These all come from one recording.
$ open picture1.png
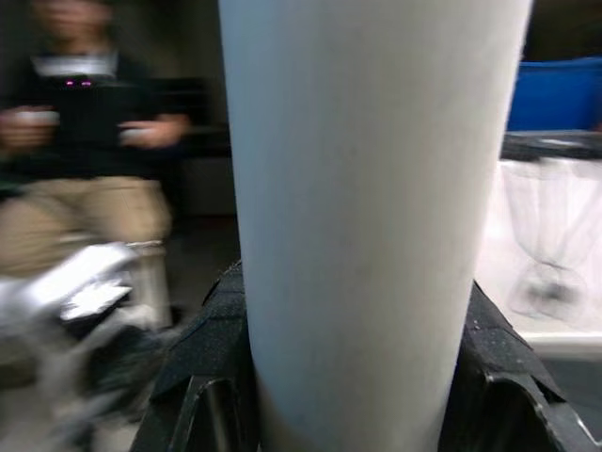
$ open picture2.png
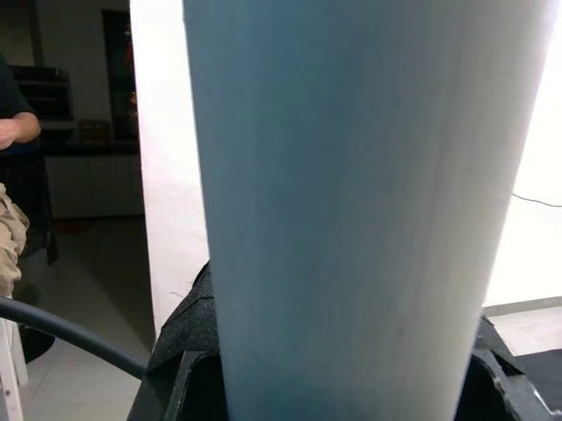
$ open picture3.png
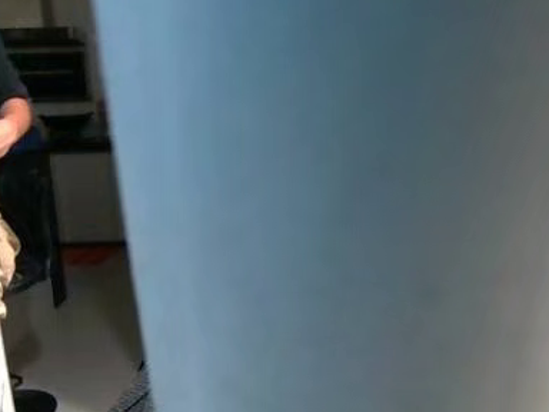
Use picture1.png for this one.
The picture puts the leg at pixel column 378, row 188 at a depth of 5 centimeters.
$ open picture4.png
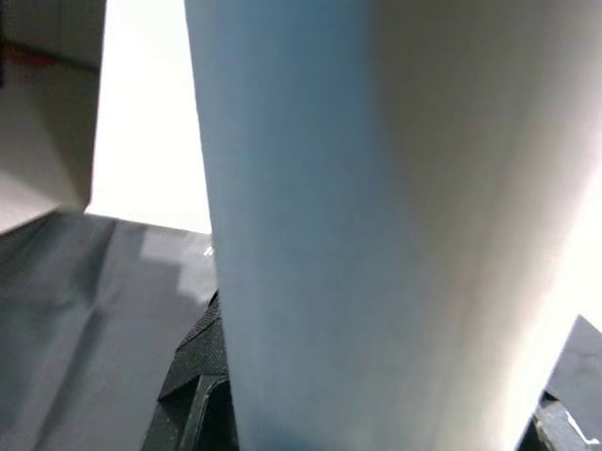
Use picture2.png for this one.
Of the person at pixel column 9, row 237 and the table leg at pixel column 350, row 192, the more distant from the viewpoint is the person.
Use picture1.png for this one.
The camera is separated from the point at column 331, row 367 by 5 centimeters.
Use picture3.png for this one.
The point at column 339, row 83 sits 4 centimeters from the camera.
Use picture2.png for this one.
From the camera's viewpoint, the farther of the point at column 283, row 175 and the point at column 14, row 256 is the point at column 14, row 256.
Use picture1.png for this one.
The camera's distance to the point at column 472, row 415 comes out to 6 centimeters.
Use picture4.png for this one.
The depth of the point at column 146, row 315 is 35 centimeters.
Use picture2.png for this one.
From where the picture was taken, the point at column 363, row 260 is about 5 centimeters away.
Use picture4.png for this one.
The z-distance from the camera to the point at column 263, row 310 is 5 centimeters.
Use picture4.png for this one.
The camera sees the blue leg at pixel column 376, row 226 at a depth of 4 centimeters.
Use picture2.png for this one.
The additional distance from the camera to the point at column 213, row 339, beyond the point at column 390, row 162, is 2 centimeters.
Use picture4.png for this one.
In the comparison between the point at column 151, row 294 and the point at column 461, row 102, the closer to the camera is the point at column 461, row 102.
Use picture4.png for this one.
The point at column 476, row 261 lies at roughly 4 centimeters from the camera.
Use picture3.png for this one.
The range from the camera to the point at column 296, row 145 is 4 centimeters.
